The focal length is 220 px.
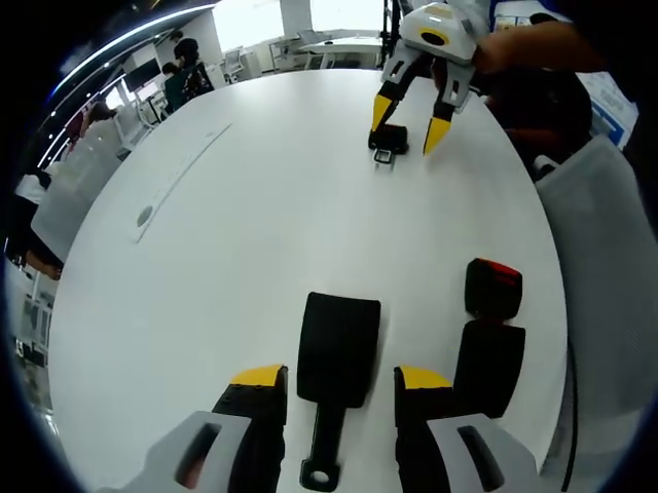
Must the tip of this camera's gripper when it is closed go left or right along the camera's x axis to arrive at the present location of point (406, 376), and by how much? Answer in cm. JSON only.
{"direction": "right", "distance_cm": 2.8}

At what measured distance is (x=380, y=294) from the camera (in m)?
0.17

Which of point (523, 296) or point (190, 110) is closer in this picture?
point (523, 296)

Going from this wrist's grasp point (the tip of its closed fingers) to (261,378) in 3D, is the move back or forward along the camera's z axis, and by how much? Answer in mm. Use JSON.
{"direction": "back", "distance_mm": 31}

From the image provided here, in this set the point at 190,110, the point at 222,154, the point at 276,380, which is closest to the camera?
the point at 276,380

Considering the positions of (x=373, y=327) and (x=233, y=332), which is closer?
(x=373, y=327)

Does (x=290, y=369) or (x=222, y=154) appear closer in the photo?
(x=290, y=369)

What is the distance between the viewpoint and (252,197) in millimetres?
225

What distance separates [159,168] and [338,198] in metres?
0.37

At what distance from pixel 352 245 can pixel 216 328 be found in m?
0.14

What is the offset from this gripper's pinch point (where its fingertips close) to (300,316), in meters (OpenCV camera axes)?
(-0.033, -0.014, 0.051)

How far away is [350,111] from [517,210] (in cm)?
30.5

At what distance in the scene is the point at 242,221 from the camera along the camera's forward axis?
0.21 m

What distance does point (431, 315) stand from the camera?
16.2 cm

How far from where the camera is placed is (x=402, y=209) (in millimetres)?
209

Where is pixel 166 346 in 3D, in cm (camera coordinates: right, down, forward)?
(-17.0, 8.6, 15.3)

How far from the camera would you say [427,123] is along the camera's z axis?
0.29 meters

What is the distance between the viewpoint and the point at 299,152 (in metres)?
0.26

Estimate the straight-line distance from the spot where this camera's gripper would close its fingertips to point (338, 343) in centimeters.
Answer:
1.5

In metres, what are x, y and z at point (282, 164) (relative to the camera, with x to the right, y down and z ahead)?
(-0.069, -0.119, 0.248)

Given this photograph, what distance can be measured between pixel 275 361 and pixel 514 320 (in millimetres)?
219

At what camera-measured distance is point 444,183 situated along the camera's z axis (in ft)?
0.74

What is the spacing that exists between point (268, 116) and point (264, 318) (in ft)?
1.16

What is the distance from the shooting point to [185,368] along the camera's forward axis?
0.14 meters

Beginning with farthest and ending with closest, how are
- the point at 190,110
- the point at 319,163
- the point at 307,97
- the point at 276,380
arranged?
the point at 190,110 > the point at 307,97 > the point at 319,163 > the point at 276,380

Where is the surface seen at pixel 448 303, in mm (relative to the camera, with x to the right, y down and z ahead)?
(94, 37, 165)

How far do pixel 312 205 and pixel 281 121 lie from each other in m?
0.21
